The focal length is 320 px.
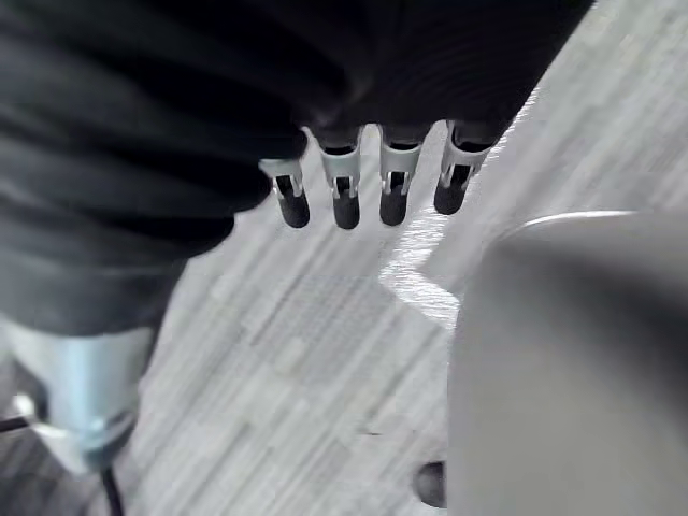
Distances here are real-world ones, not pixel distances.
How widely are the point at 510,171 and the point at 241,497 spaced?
79.9cm

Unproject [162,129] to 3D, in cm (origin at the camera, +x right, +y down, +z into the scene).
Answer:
(-3.3, -2.7, 6.1)

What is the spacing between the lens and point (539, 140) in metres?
0.549

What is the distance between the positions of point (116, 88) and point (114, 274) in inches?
2.08

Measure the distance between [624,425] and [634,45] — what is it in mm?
683

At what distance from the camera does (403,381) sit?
581mm

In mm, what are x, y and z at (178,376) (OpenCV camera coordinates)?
(-348, 235, 721)

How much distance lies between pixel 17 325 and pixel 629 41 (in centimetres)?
81.4

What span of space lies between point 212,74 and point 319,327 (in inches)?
23.80

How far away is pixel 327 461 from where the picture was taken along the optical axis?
0.606m

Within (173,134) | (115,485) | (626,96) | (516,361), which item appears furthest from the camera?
(115,485)

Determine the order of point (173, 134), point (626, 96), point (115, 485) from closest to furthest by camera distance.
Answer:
1. point (173, 134)
2. point (626, 96)
3. point (115, 485)

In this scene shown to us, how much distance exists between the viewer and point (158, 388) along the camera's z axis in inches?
28.87

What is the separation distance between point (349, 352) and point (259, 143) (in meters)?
0.580

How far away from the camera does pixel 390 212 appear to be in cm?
17.3

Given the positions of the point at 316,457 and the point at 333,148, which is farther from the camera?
the point at 316,457

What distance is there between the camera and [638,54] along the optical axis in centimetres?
51.1

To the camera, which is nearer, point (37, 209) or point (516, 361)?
point (37, 209)

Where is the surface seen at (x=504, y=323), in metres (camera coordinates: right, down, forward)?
(0.106, 0.033, 0.203)

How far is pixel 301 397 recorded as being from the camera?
2.074ft

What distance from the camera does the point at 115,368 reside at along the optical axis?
0.115 m

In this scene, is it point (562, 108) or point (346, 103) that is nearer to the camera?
point (346, 103)

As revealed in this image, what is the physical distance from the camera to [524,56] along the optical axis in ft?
0.212
